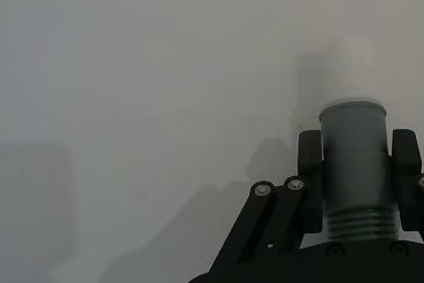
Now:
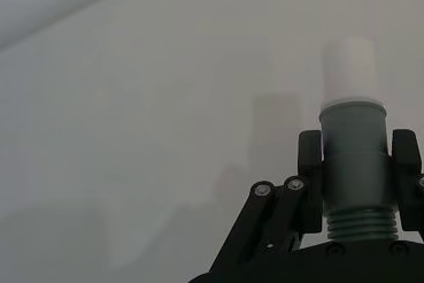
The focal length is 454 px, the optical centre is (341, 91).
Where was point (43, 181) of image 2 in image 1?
out of view
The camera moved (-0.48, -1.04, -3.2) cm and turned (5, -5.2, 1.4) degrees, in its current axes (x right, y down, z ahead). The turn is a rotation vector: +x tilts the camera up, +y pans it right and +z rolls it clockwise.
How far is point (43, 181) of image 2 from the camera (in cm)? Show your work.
In image 1: out of view, so can't triangulate
Estimated depth ≈ 16.8 cm
